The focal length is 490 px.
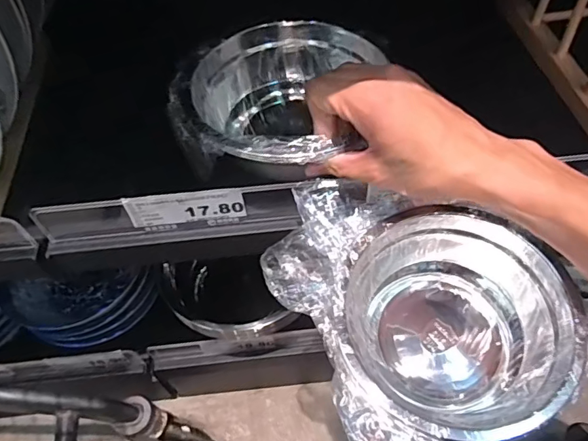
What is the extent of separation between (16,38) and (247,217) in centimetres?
24.8

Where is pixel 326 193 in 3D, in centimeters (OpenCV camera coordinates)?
(2.6, -2.0, 38.1)

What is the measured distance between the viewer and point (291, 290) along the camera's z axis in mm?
350

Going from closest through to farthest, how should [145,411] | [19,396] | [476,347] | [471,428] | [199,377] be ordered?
[471,428] < [476,347] < [19,396] < [145,411] < [199,377]

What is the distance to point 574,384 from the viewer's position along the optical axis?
304 mm

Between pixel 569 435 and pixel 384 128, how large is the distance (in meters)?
0.510

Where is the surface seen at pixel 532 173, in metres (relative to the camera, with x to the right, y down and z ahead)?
(0.149, -0.029, 0.301)

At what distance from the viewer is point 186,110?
15.74 inches

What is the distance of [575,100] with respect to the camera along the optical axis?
0.453 meters

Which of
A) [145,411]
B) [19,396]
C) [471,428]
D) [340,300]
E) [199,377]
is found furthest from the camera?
[199,377]

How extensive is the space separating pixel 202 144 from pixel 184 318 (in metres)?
0.266

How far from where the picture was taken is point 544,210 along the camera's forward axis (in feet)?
0.970

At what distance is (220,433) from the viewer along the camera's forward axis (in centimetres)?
68.6

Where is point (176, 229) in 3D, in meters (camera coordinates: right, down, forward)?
(-0.097, 0.009, 0.418)

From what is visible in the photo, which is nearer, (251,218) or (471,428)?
(471,428)

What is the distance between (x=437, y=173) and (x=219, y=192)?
0.170 metres

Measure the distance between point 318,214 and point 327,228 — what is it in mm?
13

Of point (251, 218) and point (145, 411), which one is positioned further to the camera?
point (145, 411)

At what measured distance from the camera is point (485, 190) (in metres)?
0.308

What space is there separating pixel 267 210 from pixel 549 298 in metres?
0.234

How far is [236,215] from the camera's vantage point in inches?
16.04

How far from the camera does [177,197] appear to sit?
39.2cm
